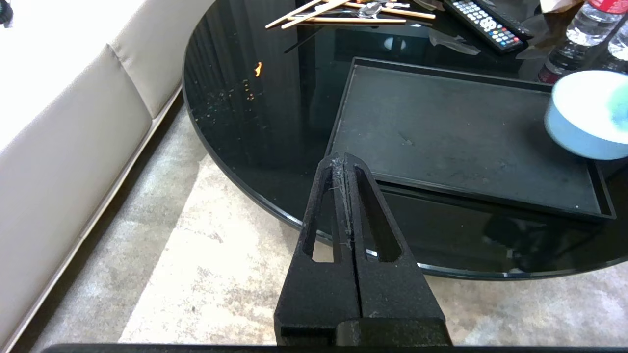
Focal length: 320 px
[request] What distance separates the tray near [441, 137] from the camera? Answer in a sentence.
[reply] It's 450 millimetres away.
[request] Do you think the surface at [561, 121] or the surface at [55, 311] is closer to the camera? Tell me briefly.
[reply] Closer: the surface at [561, 121]
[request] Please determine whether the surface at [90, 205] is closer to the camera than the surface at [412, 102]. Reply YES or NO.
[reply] NO
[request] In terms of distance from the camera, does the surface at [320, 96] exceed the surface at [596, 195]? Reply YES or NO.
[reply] YES
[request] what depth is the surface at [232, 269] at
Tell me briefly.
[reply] About 796 millimetres.
